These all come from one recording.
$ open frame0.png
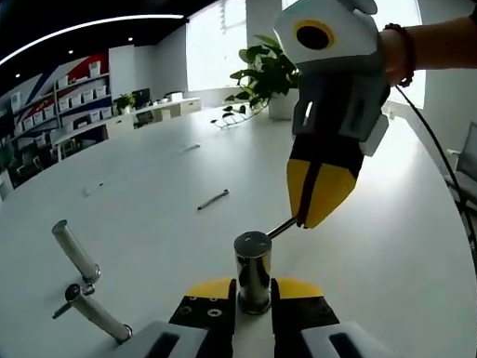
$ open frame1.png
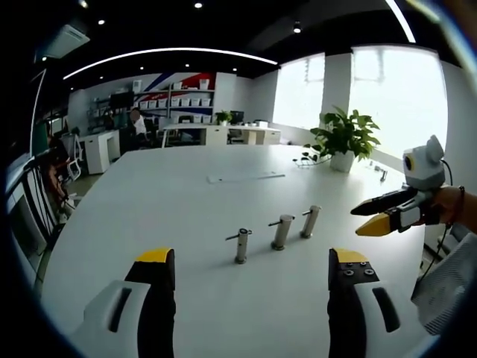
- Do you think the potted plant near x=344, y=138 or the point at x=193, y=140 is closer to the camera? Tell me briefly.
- Should be the potted plant near x=344, y=138.
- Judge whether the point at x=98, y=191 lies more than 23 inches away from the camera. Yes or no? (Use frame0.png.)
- No.
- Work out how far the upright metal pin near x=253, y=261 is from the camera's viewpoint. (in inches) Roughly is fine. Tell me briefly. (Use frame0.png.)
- Close to 4 inches.
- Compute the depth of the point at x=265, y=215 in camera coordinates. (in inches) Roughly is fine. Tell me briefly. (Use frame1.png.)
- I'd say 14 inches.
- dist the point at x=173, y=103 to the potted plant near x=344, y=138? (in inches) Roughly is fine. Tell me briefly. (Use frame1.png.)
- It's about 204 inches.
